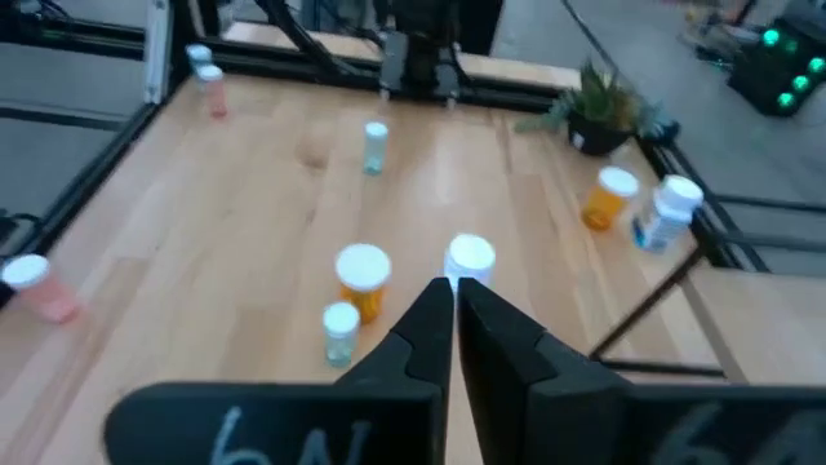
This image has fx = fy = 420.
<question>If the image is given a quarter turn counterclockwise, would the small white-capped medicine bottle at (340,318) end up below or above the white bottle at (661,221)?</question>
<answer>below</answer>
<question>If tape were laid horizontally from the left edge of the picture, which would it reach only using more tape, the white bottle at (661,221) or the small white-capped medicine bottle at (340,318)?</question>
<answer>the white bottle</answer>
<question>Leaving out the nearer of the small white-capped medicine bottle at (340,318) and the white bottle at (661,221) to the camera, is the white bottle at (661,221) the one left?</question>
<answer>yes</answer>
